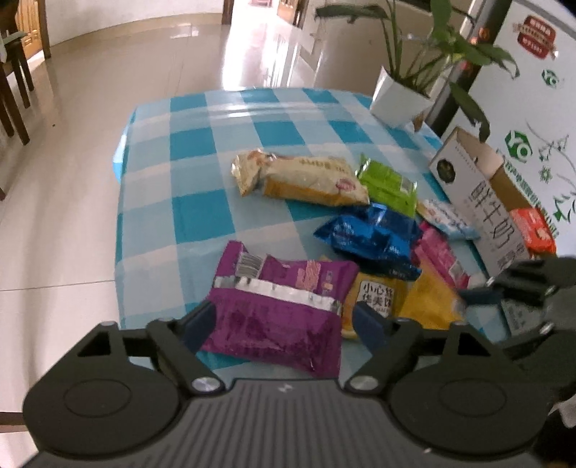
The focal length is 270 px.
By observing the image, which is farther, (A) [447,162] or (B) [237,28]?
(B) [237,28]

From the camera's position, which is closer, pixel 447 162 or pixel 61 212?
pixel 447 162

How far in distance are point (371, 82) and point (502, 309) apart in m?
0.684

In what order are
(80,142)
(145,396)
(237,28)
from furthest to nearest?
(237,28) → (80,142) → (145,396)

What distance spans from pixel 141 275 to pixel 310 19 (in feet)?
5.093

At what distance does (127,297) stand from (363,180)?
261 millimetres

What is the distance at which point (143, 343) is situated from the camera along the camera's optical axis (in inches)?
3.21

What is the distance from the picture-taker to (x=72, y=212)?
0.530 m

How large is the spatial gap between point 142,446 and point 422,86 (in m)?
0.495

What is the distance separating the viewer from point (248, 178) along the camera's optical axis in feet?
0.733

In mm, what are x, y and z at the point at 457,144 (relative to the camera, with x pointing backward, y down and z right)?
(-297, -135, 238)

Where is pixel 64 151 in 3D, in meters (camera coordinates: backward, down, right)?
(-0.637, -0.305, -0.744)

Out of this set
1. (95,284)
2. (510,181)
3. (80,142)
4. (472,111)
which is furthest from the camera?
(80,142)

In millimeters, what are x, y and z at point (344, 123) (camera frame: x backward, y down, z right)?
(-370, -179, 90)

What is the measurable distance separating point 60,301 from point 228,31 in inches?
84.46

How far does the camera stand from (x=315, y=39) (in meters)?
1.088

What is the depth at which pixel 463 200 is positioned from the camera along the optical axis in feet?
0.970

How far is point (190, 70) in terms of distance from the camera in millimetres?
1071

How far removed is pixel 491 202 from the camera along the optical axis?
0.827 feet

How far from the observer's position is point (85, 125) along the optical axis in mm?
726

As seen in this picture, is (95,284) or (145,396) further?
(95,284)

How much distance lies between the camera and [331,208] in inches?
10.54

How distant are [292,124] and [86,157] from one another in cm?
70.2
